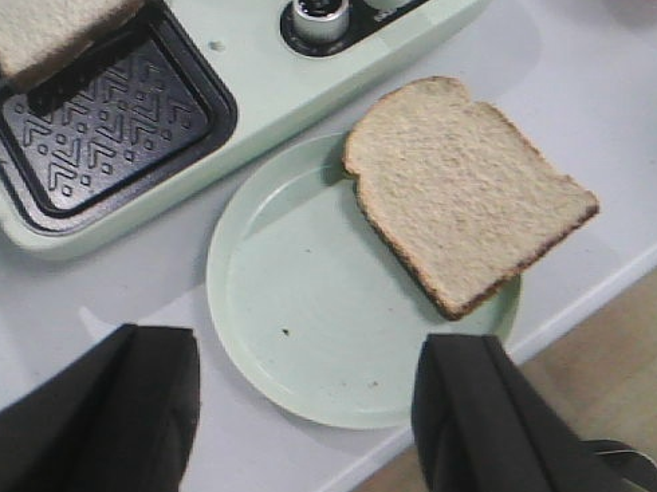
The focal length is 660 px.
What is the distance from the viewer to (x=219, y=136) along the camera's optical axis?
1.238ft

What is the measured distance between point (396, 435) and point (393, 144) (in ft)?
0.562

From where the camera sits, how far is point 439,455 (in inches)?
3.92

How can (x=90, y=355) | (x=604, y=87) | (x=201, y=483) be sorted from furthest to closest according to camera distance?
(x=604, y=87) → (x=201, y=483) → (x=90, y=355)

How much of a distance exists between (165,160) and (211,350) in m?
0.116

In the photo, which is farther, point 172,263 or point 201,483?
point 172,263

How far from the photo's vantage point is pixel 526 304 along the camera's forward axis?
0.402m

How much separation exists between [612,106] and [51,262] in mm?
380

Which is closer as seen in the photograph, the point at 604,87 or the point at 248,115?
the point at 248,115

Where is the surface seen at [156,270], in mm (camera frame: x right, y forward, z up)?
(-108, 411, -15)

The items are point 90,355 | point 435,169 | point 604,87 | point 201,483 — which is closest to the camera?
point 90,355

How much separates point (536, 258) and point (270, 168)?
168 mm

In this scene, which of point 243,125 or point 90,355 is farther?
point 243,125

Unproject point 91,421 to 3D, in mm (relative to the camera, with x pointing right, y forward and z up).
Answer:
(-31, 88, -23)

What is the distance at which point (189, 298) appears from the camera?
404 mm

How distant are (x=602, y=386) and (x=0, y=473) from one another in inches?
46.94

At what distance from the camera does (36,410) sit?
83mm

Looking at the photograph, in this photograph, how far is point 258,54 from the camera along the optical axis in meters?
0.395

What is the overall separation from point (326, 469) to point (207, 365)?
3.57 inches

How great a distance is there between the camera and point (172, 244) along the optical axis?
1.367 ft

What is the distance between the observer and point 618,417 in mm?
1116

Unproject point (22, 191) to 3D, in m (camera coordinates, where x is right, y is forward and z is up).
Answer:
(-0.173, 0.369, 0.031)

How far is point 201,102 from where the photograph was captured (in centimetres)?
38.4
